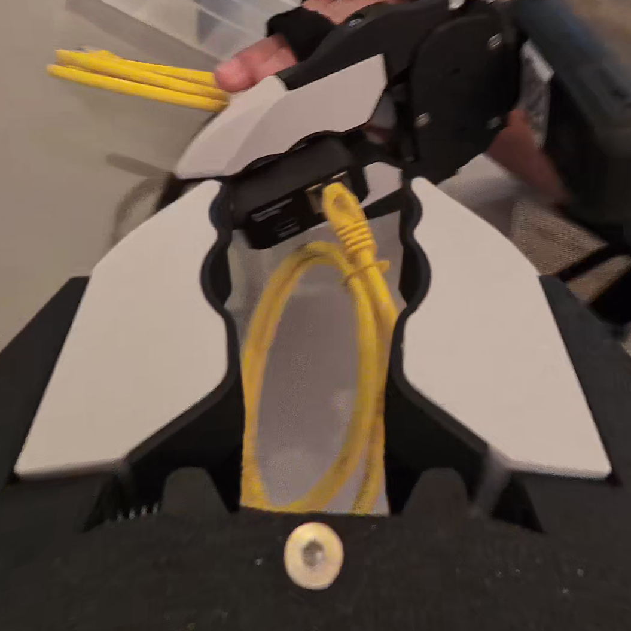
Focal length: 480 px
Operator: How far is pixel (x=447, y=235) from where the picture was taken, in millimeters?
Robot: 100 mm
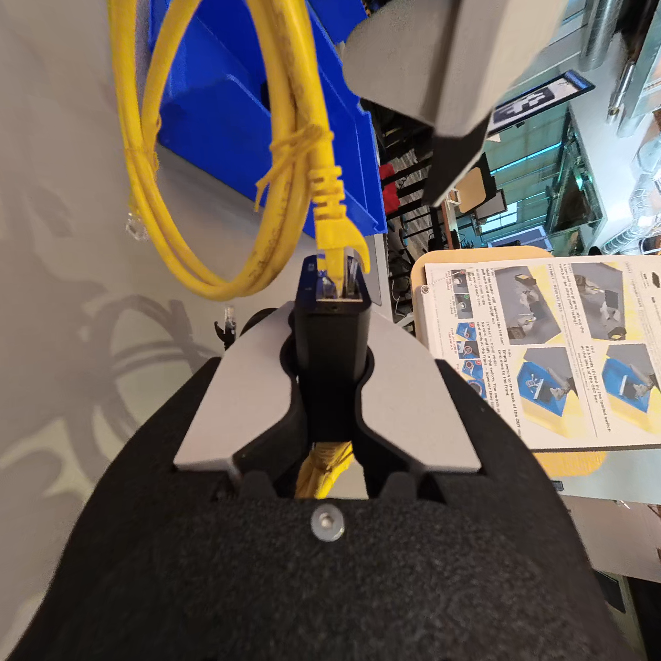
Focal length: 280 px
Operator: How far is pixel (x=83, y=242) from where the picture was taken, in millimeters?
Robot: 185 mm
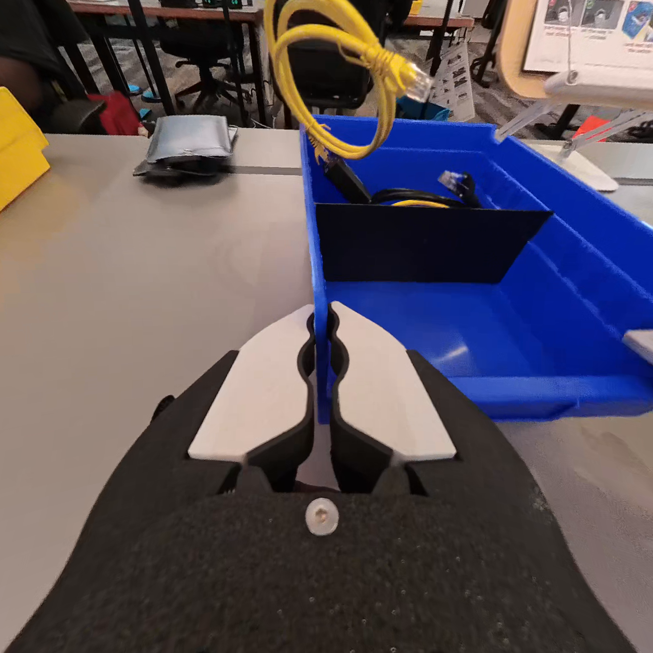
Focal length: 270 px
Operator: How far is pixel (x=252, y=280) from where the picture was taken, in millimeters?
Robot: 282 mm
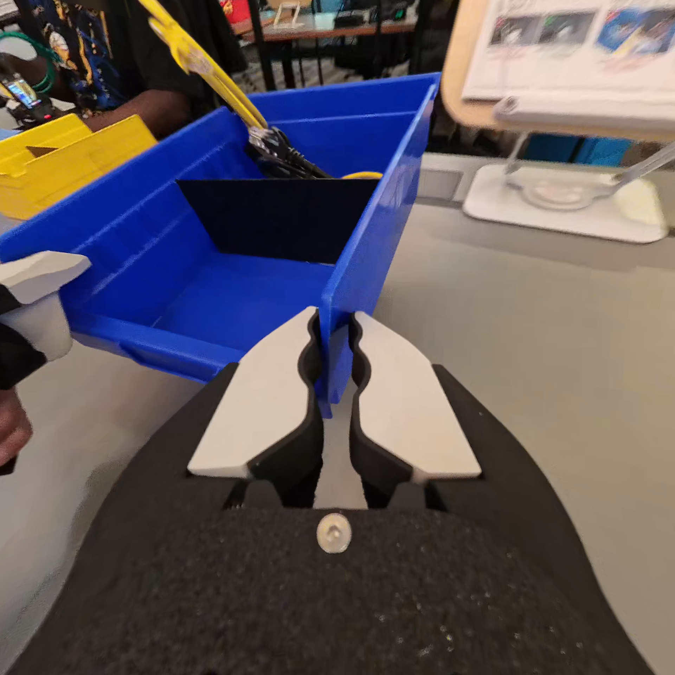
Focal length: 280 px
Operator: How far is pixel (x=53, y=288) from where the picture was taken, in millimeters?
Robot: 171 mm
